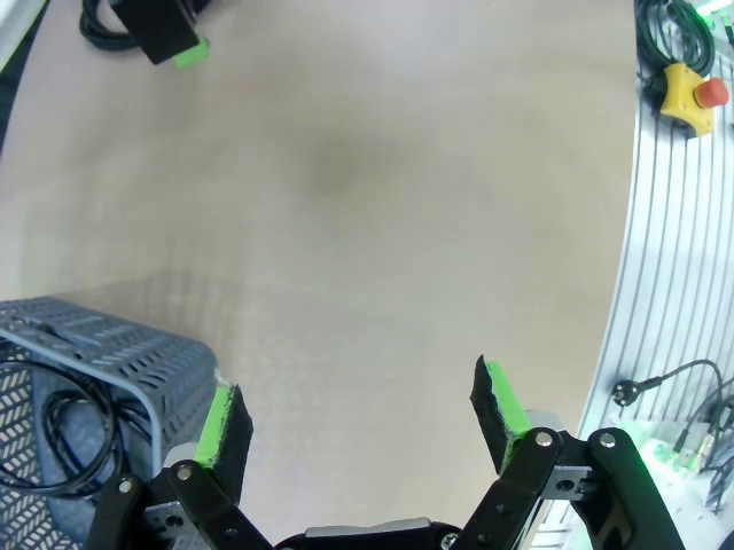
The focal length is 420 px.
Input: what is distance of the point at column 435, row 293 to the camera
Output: ~31.0 cm
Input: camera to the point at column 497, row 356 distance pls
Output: ~31.5 cm
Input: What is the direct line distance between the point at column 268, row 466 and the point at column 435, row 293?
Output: ~20.0 cm
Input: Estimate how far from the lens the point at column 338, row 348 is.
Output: ~31.2 cm
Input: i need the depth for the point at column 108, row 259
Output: ~30.2 cm
